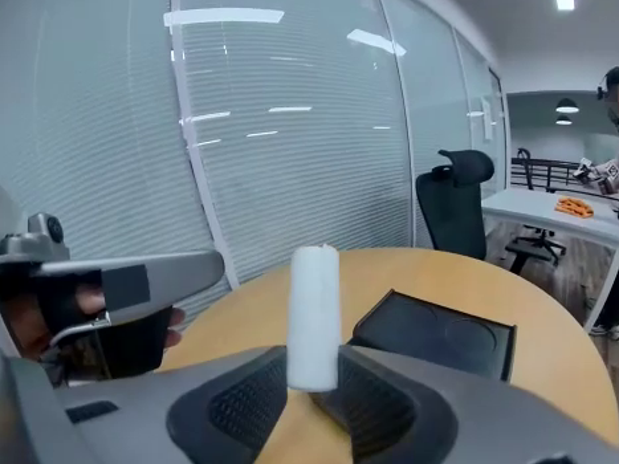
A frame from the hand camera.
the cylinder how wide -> Around 1.2in, I'd say.
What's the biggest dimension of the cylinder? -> Approximately 3.5in.
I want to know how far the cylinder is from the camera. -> That's 4.5in.
